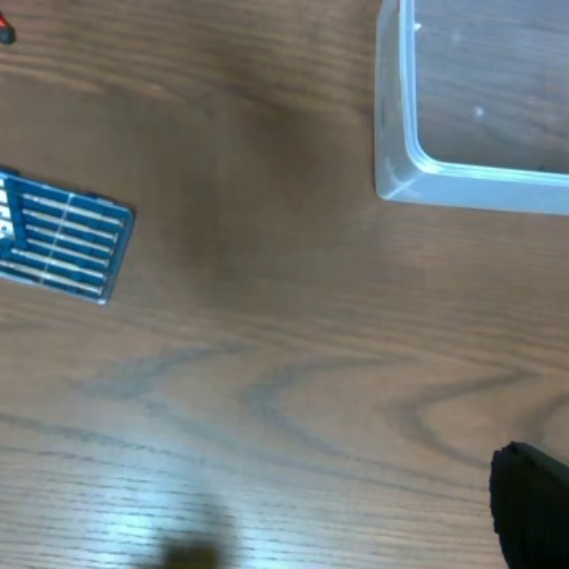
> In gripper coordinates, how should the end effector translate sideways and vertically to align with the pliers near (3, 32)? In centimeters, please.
Move 18.1 centimeters to the left and 7.4 centimeters up.
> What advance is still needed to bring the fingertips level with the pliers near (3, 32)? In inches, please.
Still 14.0 inches.
